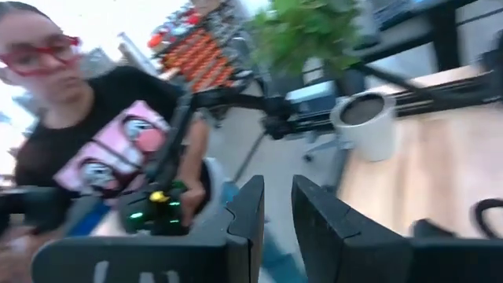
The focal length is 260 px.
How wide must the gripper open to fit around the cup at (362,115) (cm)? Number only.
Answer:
13.1
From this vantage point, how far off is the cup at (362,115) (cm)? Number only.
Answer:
62.3
